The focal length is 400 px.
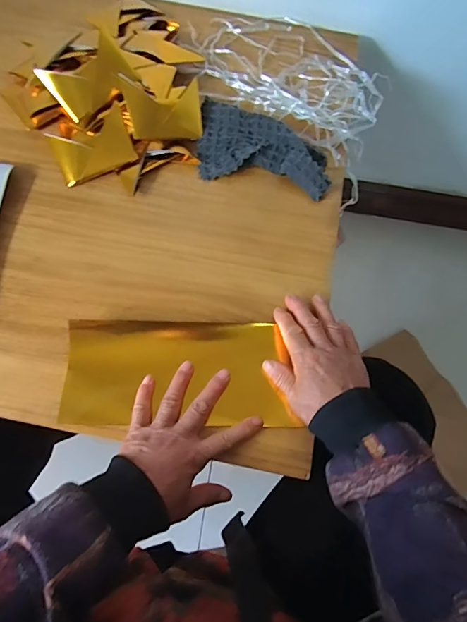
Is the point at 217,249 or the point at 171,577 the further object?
the point at 217,249

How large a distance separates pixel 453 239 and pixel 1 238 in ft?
3.46

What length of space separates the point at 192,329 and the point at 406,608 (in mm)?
299

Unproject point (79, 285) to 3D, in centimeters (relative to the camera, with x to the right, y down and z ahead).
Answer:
(-17.3, -2.9, 44.7)

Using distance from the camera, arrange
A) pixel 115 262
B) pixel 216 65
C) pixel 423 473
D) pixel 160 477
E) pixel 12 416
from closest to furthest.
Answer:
pixel 423 473
pixel 160 477
pixel 12 416
pixel 115 262
pixel 216 65

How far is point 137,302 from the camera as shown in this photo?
1.454 feet

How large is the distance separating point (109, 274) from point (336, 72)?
1.445 feet

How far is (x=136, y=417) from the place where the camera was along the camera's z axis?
0.39 metres

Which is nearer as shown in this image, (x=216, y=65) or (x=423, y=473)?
(x=423, y=473)

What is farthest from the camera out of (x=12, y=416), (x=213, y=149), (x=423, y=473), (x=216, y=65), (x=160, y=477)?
(x=216, y=65)

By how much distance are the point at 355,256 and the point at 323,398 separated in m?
0.71

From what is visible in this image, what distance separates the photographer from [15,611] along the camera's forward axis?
25.9cm

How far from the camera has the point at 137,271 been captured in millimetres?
451

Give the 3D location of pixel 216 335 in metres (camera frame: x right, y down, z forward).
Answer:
(-0.019, 0.027, 0.442)

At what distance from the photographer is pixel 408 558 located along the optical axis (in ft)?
0.93

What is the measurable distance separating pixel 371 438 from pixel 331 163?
14.46 inches

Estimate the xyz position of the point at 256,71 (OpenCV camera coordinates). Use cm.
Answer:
(3.3, -34.7, 57.7)

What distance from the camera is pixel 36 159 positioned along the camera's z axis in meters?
0.51

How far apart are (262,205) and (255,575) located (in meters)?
0.40

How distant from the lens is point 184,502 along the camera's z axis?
1.144 feet

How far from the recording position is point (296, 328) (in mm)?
410

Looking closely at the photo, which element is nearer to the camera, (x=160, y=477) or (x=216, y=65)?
(x=160, y=477)

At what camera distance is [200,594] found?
336mm
